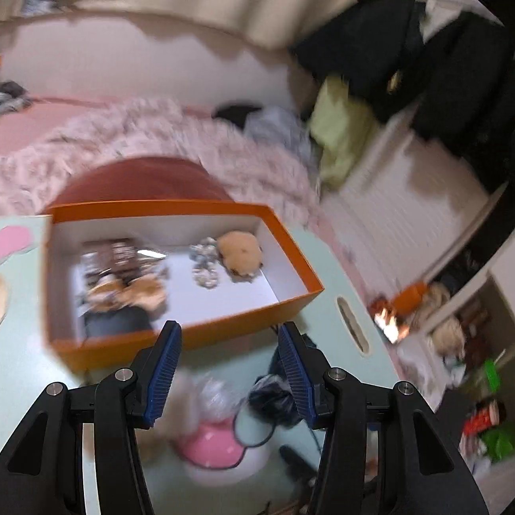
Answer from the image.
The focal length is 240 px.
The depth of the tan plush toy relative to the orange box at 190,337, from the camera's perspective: farther.
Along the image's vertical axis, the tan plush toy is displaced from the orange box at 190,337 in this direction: up.
